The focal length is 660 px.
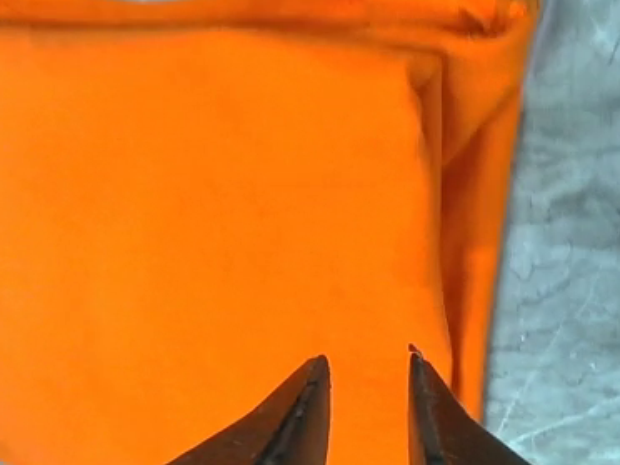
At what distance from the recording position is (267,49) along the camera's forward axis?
156 mm

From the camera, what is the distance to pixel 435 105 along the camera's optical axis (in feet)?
0.473

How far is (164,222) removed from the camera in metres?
0.195

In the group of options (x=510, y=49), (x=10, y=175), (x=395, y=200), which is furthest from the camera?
(x=10, y=175)

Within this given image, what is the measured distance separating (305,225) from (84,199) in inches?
2.70

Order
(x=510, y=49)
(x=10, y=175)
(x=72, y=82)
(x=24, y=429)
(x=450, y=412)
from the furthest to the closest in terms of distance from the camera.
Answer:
(x=24, y=429) > (x=10, y=175) > (x=72, y=82) > (x=510, y=49) > (x=450, y=412)

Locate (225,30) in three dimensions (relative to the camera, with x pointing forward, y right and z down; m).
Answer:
(0.161, -0.019, -0.047)

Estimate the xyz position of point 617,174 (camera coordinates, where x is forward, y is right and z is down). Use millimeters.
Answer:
(157, 76, -15)

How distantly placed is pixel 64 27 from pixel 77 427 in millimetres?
146

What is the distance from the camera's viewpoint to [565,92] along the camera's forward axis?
0.154 meters

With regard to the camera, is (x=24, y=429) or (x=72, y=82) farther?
(x=24, y=429)

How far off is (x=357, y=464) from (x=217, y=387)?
0.054 metres

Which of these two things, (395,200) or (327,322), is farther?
(327,322)

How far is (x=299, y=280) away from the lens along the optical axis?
18.9 cm

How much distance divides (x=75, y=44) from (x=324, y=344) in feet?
0.346

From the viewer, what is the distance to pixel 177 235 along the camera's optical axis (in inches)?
7.68

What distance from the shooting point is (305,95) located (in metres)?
0.156

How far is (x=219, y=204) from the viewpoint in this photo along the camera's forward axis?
0.185 metres

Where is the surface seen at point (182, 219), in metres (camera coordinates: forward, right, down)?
(0.192, -0.036, -0.003)

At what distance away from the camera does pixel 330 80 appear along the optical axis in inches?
5.93

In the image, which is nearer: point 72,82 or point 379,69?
point 379,69

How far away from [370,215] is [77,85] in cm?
8.6

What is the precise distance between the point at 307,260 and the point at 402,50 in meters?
0.066
